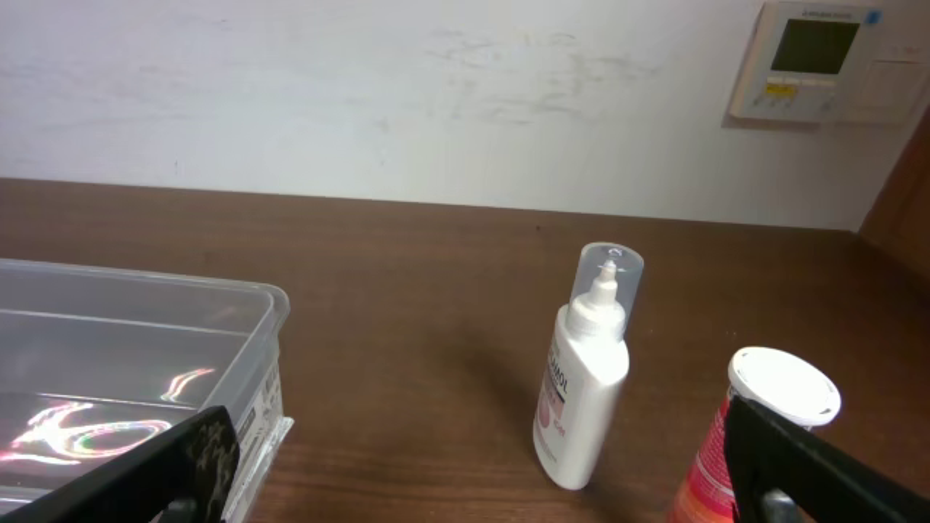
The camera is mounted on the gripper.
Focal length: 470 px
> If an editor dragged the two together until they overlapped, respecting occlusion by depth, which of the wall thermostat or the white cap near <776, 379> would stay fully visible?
the white cap
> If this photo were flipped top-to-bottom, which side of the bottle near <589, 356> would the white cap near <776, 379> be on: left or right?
right
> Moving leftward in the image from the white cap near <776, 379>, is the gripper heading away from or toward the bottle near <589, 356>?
toward
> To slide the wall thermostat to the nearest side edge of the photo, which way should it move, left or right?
right
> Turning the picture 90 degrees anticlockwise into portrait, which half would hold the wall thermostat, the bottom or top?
top
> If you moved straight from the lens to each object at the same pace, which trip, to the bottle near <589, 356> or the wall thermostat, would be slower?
the wall thermostat
